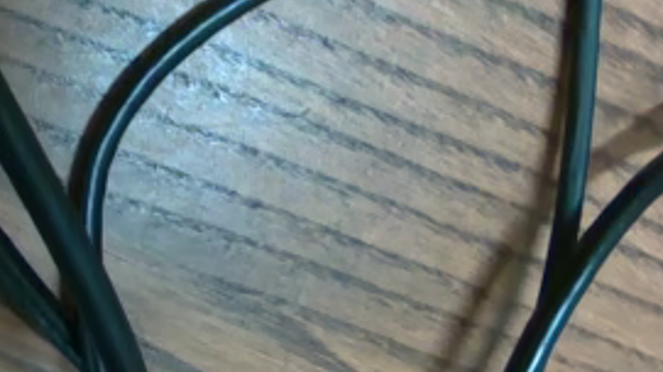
* **pixel x=23, y=287 camera depth:** 11.1 cm
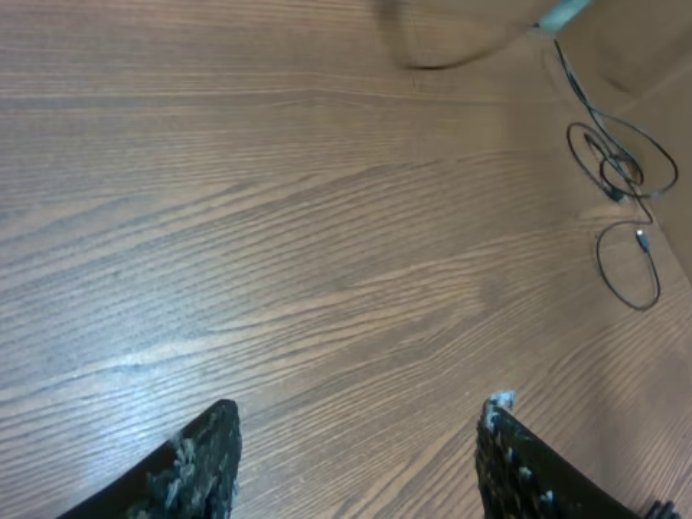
* **pixel x=463, y=486 camera depth:** 43.0 cm
